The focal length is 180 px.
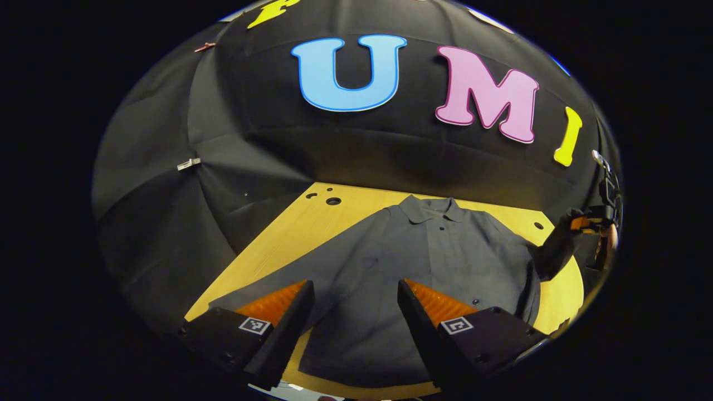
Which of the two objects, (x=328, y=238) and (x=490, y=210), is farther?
(x=490, y=210)

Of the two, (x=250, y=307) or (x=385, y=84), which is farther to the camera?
(x=385, y=84)

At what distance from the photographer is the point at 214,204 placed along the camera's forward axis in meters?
0.567

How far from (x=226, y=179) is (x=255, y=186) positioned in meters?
0.138

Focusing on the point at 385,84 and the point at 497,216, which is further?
the point at 497,216

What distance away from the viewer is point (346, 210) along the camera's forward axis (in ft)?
1.888

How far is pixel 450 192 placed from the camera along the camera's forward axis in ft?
1.967

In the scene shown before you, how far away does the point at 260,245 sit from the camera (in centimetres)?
41.7

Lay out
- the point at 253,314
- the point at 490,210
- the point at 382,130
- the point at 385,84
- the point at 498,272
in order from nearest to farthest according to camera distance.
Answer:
the point at 253,314 → the point at 498,272 → the point at 385,84 → the point at 382,130 → the point at 490,210

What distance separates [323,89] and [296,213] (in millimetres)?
451

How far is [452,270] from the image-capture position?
1.095 ft

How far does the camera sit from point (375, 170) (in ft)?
2.024

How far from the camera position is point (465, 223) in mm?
500

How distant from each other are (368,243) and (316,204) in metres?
0.277

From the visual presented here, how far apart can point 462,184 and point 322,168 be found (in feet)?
1.724

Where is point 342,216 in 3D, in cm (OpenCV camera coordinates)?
(-4.3, 3.7, 54.9)

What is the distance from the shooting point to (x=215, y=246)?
0.574 meters

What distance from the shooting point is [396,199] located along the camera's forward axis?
63.7cm

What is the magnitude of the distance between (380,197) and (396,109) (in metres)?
0.350

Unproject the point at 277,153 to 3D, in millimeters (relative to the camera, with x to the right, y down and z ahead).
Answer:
(-320, -239, 639)

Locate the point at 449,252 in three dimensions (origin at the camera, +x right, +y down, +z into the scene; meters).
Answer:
(0.231, 0.133, 0.391)

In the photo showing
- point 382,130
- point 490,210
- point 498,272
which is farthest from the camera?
point 490,210

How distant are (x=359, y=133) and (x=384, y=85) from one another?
0.635 ft
